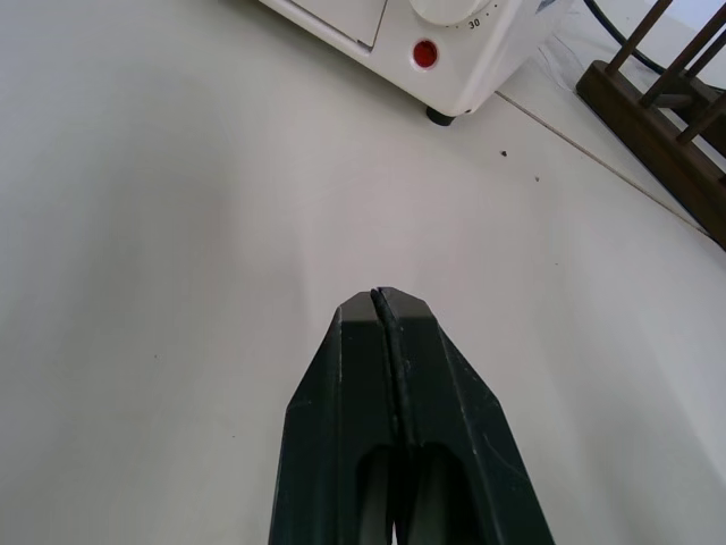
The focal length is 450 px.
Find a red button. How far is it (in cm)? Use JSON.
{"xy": [425, 55], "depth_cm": 21.2}
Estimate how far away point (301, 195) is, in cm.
18.6
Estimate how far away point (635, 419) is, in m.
0.18
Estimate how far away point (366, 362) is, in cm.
6.7
